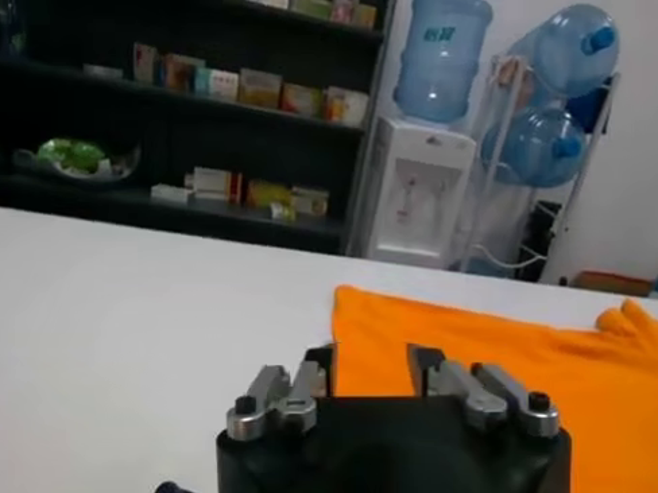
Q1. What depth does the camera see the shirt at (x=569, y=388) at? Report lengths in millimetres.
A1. 377 mm

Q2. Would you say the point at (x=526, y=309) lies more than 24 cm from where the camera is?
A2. yes

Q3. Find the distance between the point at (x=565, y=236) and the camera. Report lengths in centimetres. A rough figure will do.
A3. 202 cm

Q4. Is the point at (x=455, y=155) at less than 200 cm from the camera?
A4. yes

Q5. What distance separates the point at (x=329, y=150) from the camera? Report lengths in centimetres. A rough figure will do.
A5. 181 cm

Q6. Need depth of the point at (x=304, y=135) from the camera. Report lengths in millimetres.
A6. 1782 mm

